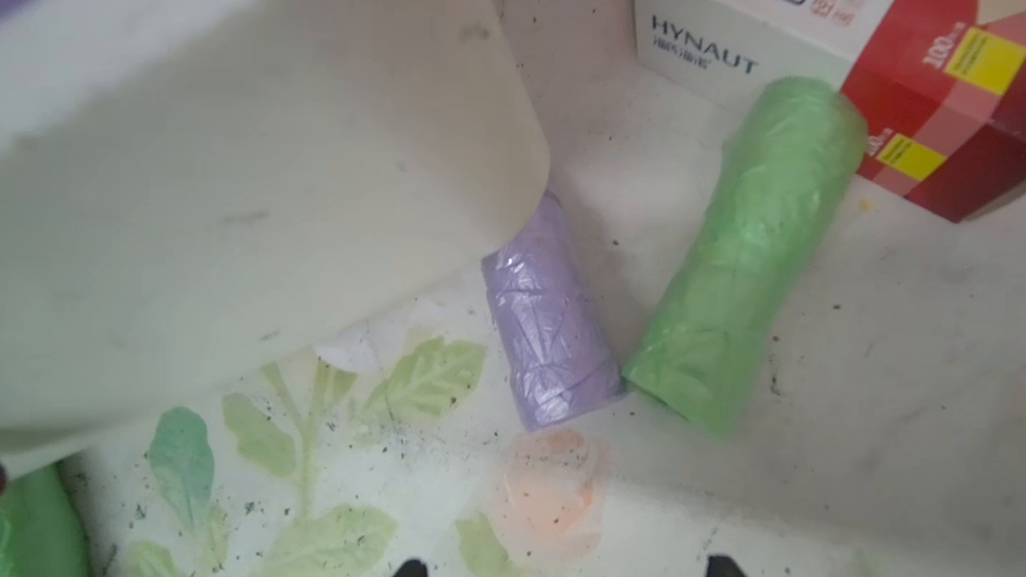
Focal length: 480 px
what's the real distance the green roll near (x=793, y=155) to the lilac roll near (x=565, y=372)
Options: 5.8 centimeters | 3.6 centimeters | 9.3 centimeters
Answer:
9.3 centimeters
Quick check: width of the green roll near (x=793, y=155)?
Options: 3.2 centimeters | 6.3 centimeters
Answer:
3.2 centimeters
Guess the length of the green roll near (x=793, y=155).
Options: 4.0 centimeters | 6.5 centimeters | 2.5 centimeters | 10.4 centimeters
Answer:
10.4 centimeters
